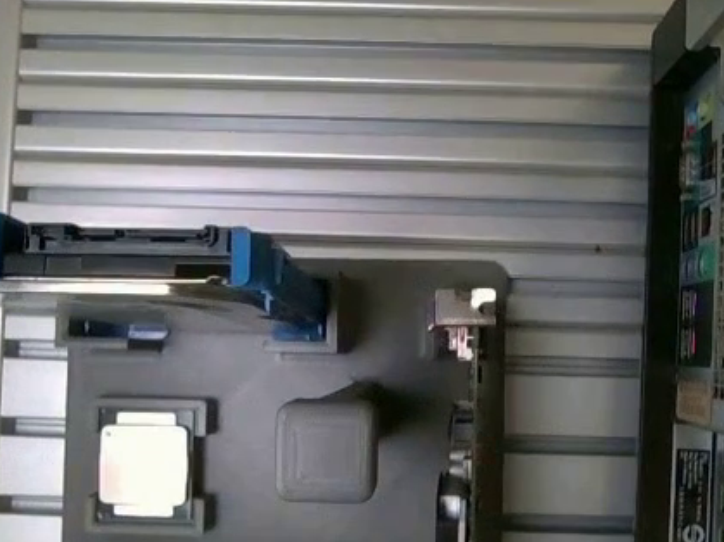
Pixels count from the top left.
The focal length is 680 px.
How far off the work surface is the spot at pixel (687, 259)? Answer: 0.027 m
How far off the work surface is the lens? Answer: 0.343 m
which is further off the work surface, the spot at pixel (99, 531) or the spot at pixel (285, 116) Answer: the spot at pixel (99, 531)
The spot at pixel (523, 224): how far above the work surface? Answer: 0.000 m
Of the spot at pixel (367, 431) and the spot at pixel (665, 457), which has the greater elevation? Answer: the spot at pixel (367, 431)
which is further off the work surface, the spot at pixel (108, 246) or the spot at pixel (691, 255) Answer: the spot at pixel (108, 246)
